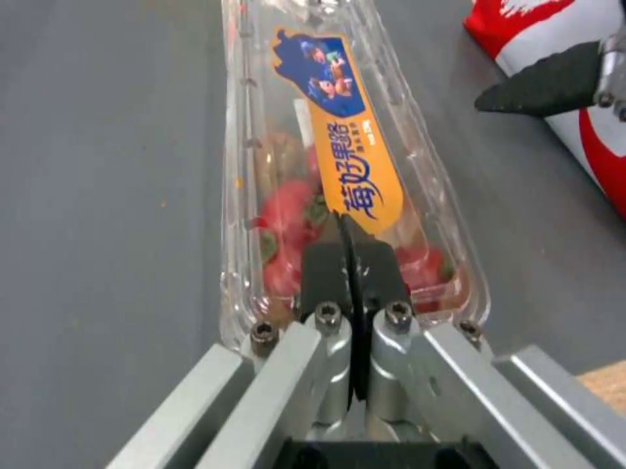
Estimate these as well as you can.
Judging by depth only, is the spot at column 520, row 274 nearer to the viewer than the spot at column 108, row 365?
No
Quick one: the spot at column 548, row 127 nearer the lens than the spot at column 227, row 139?
No
Ranking the spot at column 163, row 234 and the spot at column 179, row 162 by distance from the camera, which comes out farther?
The spot at column 179, row 162
Length of the straight line joining the spot at column 548, row 127 and the spot at column 428, row 119? Measure in cm.
Approx. 13.7 cm
What's the camera depth reading for the spot at column 428, row 119? Measure in cm.
Approx. 24.7 cm
Distance between the spot at column 227, row 139 and the spot at column 163, row 234 please
Measure in cm.
Approx. 6.0 cm
Work out how far the spot at column 108, row 365 is from the spot at column 520, row 274. Measure in cm.
Approx. 21.3 cm
